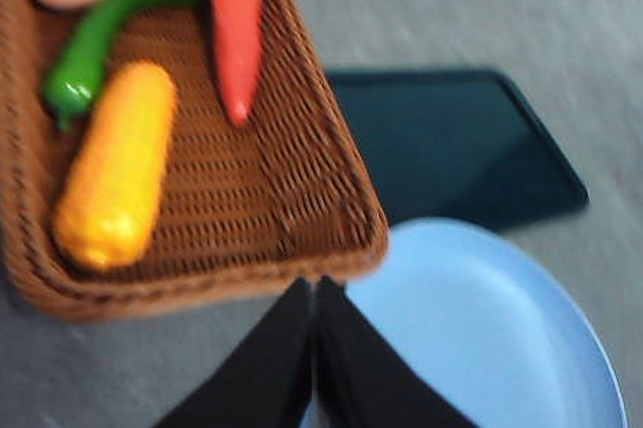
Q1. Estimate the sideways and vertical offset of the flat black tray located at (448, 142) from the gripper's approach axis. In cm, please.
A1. Aligning the claw with the flat black tray located at (448, 142) in the tool frame takes 11.0 centimeters to the right and 12.3 centimeters down.

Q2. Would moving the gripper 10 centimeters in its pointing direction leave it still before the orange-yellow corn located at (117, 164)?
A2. Yep.

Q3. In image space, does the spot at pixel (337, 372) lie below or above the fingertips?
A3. In the photo, the spot at pixel (337, 372) is below the fingertips.

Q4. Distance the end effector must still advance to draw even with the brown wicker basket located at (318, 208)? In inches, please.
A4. Moving straight along its axis, the tool tip reaches the level of the brown wicker basket located at (318, 208) after 9.9 inches.

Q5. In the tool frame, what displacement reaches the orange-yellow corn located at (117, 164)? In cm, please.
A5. Measured from the fingertips in the tool frame, the orange-yellow corn located at (117, 164) lies 10.0 centimeters to the left, 5.8 centimeters down and 20.1 centimeters forward.

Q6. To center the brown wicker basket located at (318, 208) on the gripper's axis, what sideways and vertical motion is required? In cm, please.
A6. The alignment correction needed for the brown wicker basket located at (318, 208) in the tool frame is 0.1 centimeters to the right and 10.8 centimeters down.

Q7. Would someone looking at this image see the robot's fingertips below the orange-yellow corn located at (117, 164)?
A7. Yep.

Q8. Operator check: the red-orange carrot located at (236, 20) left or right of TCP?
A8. Relative to the end effector, the red-orange carrot located at (236, 20) falls on the left.

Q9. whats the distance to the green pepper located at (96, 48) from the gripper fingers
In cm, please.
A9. From the end effector fingertips to the green pepper located at (96, 48) it is 31.0 centimeters.

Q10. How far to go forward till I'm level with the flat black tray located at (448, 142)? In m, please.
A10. The gripper's remaining advance to be level with the flat black tray located at (448, 142) is 0.401 meters.

